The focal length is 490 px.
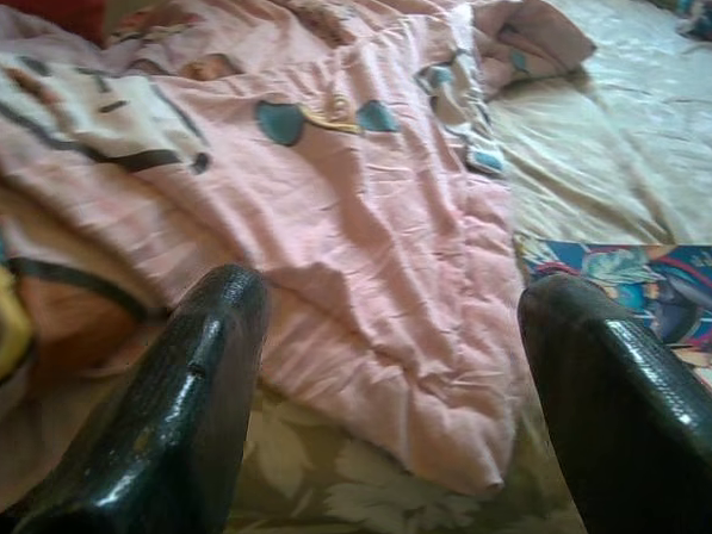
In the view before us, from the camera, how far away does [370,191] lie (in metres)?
0.397

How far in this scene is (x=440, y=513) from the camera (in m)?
0.311

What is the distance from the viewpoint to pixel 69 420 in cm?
26.5

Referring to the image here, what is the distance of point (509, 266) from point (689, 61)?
850 mm

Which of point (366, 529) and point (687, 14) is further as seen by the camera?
point (687, 14)

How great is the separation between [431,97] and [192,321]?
1.653ft

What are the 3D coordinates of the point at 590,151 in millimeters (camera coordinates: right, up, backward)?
(287, 141, -582)

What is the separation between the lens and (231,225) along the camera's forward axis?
0.301 m

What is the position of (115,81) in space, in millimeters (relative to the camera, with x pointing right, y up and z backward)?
(-169, 130, -334)

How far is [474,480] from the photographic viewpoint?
0.892 ft

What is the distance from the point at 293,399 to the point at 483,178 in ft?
0.937

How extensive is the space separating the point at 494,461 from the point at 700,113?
0.739 m

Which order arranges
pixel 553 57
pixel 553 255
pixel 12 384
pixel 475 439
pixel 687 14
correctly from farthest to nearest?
1. pixel 687 14
2. pixel 553 57
3. pixel 553 255
4. pixel 475 439
5. pixel 12 384

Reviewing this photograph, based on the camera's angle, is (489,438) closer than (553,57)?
Yes

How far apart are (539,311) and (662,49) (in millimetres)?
1113

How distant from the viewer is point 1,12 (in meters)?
0.499

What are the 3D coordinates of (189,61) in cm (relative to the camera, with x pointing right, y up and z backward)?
(-18.9, 23.3, -54.0)

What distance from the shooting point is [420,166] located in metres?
0.443

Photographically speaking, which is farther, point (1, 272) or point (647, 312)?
point (647, 312)

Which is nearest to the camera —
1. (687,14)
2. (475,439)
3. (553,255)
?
(475,439)

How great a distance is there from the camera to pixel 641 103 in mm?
732

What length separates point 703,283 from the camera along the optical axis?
1.302 ft

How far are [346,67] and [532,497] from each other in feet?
1.457
